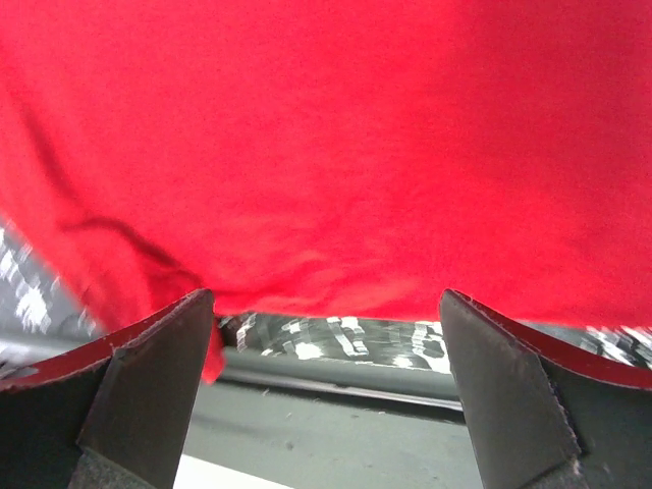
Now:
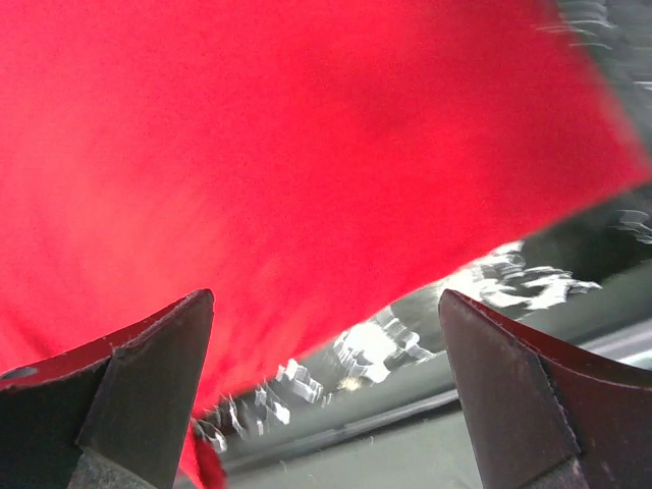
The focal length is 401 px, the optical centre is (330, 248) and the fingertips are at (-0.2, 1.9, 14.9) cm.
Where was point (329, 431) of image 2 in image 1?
[330, 385]
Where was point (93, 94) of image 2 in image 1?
out of view
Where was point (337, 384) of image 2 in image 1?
[385, 356]
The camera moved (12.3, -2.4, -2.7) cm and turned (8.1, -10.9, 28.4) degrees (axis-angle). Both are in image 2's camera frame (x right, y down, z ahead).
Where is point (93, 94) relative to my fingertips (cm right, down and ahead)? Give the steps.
Match in image 1: out of view, so can't triangulate
Estimated depth: about 23.7 cm
Right of the camera: about -14.2 cm
Down from the camera: about -9.3 cm
Offset = (right, down, depth) - fingertips = (-14.2, -9.3, 23.7) - (-0.2, 1.9, 14.9) = (-14.0, -11.2, 8.8) cm
Is that point where the fingertips would close? no
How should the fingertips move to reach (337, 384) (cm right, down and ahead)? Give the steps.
Match in image 1: (385, 356)
Lens distortion: small
Without the rotation = (385, 356) rotated by (-8.1, 10.9, -28.4) degrees = (533, 362)
Disparity in x = 533 - 337 = 196 px
Pixels from centre = 533 - 330 = 203 px
Depth = (focal length * move right - pixels from centre * move ahead) / disparity = (401 * 12.3 - 203 * (-2.7)) / 196 = (4932.3 - (-548.1)) / 196 = 5480.4 / 196 = 28.0 cm
Right of the camera = (x - centre x) * depth / focal length = (337 - 330) * 28.0 / 401 = 0.5 cm
Down from the camera = (y - centre y) * depth / focal length = (384 - 248) * 28.0 / 401 = 9.5 cm
Offset = (right, down, depth) - fingertips = (0.5, 9.5, 28.0) - (-0.2, 1.9, 14.9) = (0.7, 7.6, 13.1) cm
Is that point where the fingertips would close? no
